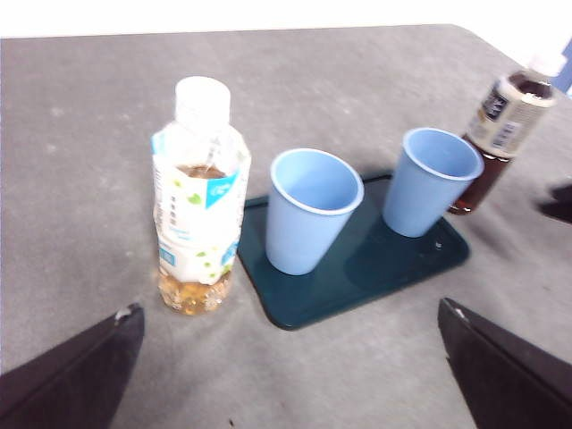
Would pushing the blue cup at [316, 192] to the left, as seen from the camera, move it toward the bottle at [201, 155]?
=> Yes.
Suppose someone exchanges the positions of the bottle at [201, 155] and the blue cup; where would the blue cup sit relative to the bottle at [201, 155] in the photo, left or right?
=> Left.
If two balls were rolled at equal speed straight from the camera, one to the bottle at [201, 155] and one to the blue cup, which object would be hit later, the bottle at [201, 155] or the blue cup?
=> The blue cup.
